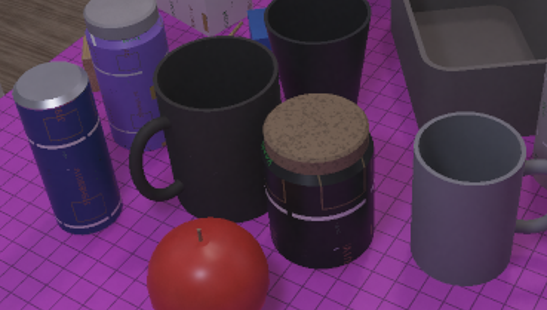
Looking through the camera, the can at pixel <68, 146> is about 60.2 centimeters away.
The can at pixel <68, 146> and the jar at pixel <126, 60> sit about 9.5 centimeters from each other.
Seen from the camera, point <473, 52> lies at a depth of 79.6 centimeters.
